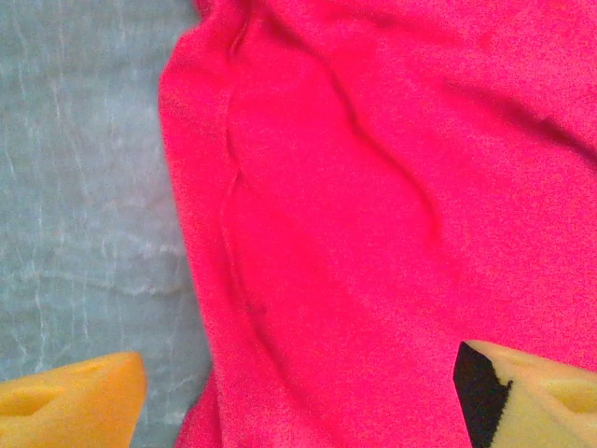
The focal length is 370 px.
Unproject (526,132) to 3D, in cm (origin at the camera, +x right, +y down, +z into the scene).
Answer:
(12.6, -5.0, 19.7)

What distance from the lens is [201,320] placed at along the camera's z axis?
18.0 centimetres

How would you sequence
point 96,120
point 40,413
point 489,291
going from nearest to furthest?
point 40,413
point 96,120
point 489,291

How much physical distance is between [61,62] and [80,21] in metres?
0.021

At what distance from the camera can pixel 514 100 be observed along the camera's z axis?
192 mm

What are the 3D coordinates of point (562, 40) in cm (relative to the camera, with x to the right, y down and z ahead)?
(14.5, -9.9, 19.6)

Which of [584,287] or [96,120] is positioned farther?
[584,287]

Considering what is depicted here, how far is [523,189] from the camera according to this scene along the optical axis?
198 mm

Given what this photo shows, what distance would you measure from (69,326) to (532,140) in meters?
0.254

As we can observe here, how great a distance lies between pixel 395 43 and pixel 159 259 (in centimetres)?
15.9

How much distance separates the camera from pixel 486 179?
0.193 meters

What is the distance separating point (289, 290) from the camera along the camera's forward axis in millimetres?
179

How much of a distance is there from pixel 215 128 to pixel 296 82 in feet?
0.150

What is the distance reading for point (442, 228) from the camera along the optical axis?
0.190 m

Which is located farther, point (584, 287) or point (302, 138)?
point (584, 287)

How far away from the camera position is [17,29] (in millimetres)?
164

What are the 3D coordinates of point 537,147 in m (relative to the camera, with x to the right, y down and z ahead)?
(0.133, -0.042, 0.198)

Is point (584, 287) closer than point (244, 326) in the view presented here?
No

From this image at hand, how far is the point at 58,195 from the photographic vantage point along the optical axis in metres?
0.169

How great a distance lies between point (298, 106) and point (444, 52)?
3.21 inches

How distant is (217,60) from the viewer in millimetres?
172

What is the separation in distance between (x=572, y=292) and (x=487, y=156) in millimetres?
94

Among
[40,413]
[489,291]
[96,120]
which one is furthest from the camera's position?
[489,291]
